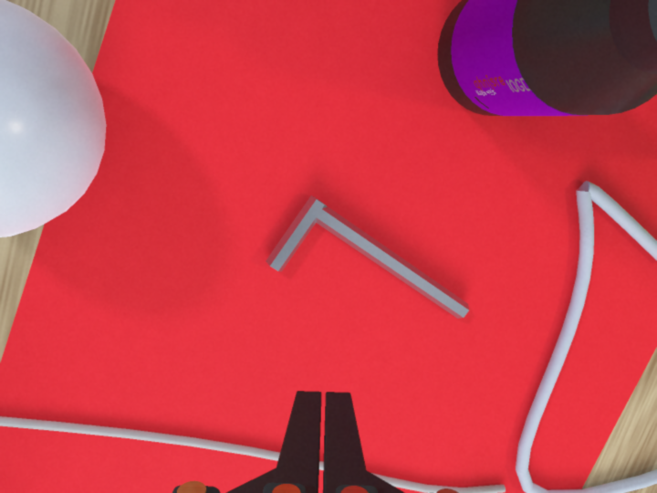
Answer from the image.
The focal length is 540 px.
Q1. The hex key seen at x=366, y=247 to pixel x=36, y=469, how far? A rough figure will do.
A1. distance from the hex key seen at x=366, y=247 to pixel x=36, y=469 is roughly 17 centimeters

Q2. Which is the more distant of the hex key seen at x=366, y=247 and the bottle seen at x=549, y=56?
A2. For the hex key seen at x=366, y=247 versus the bottle seen at x=549, y=56, the deeper object is the hex key.

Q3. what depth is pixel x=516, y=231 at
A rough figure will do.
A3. Seen from the camera, pixel x=516, y=231 lies at a depth of 24 centimeters.

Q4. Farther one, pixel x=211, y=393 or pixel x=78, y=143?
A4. Of pixel x=211, y=393 and pixel x=78, y=143, the one farther from the camera is pixel x=211, y=393.

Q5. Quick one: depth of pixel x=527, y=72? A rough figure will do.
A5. Pixel x=527, y=72 appears at a camera distance of 15 centimeters.

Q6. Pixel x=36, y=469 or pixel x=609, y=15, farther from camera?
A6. Seen from the camera, of pixel x=36, y=469 and pixel x=609, y=15 the further one is pixel x=36, y=469.

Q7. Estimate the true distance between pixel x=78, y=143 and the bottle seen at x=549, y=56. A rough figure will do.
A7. Between pixel x=78, y=143 and the bottle seen at x=549, y=56, the distance is 13 centimeters.

